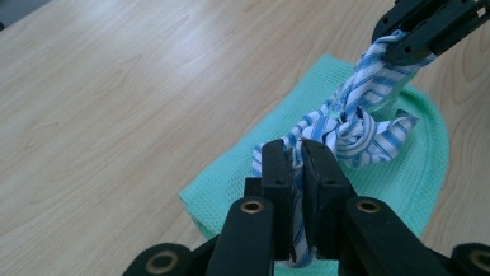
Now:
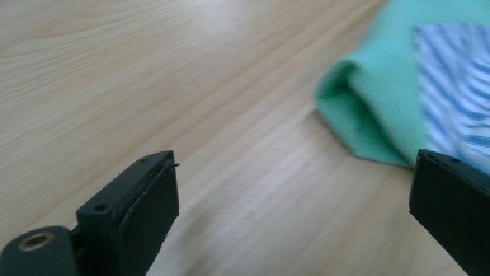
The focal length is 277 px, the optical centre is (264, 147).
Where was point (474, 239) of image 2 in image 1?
on the gripper
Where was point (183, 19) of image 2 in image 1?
[116, 183]
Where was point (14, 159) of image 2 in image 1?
out of view
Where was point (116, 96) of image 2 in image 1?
out of view
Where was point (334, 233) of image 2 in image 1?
out of view
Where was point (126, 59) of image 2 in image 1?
[71, 238]
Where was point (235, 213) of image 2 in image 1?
out of view
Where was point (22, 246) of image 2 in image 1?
on the gripper
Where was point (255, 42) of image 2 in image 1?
[179, 191]
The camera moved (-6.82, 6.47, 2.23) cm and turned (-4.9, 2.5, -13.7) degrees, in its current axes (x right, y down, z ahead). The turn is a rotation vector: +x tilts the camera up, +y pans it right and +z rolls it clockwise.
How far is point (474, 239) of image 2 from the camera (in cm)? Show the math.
Match in image 1: it moves with the camera, so can't triangulate
Estimated depth ≈ 6.9 cm
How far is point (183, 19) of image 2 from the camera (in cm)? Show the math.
Match in image 1: (116, 183)
Lens distortion: small
With the camera's turn undone = (116, 183) rotated by (4.9, -2.5, 13.7) degrees = (99, 122)
Parallax in y = 122 - 19 = 103 px
Pixels from centre = 122 - 147 = -25 px
Depth = (focal length * move down - pixels from centre * move ahead) / parallax = (277 * 6.47 - (-25) * 2.23) / 103 = (1792.19 - (-55.75)) / 103 = 1847.94 / 103 = 17.9 cm
